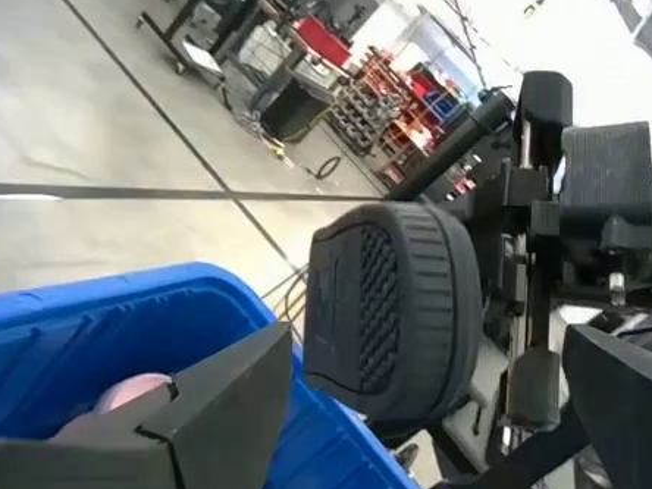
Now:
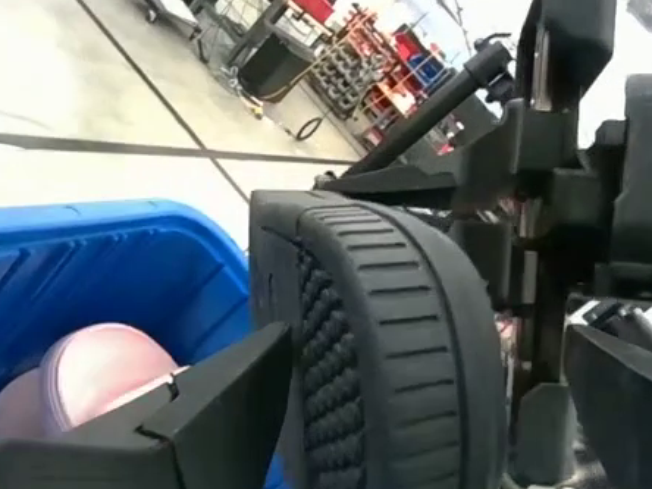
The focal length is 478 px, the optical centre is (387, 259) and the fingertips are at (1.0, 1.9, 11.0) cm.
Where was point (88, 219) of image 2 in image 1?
[136, 286]
